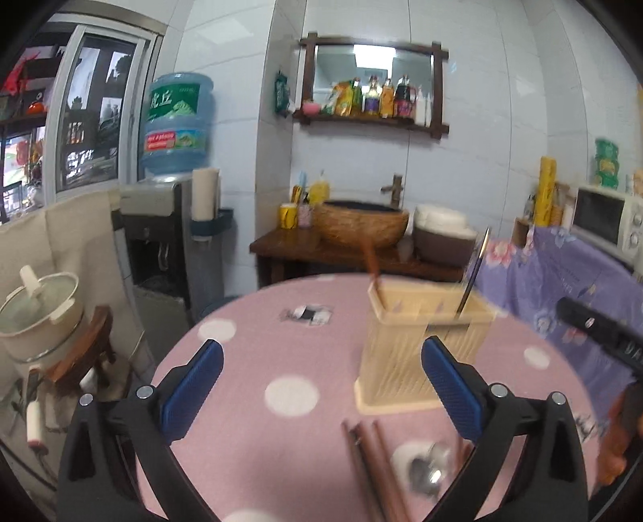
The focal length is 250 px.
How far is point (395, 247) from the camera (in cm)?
96.1
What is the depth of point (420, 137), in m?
1.044
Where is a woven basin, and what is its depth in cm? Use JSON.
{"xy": [342, 221], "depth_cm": 85.6}
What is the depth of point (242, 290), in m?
1.074
